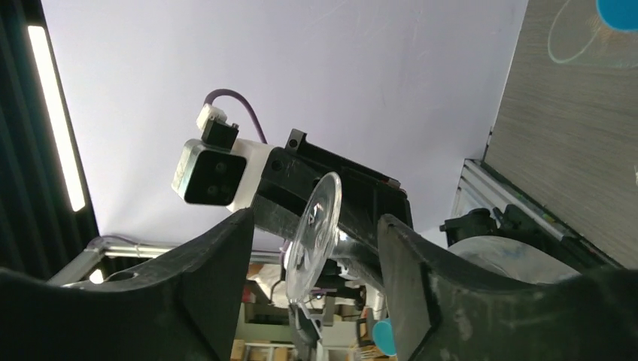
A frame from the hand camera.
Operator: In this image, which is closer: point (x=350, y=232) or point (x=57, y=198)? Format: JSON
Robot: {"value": "point (x=350, y=232)"}
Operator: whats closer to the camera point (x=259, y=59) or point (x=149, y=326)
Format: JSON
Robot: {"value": "point (x=149, y=326)"}
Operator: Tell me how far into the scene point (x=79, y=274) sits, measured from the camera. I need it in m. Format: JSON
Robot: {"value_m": 0.721}
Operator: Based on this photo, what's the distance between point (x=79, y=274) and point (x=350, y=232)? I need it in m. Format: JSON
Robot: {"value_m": 0.795}
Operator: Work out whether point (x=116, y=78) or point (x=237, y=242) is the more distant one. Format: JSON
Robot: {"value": "point (x=116, y=78)"}
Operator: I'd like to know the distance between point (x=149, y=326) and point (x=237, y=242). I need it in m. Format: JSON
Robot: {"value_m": 0.062}
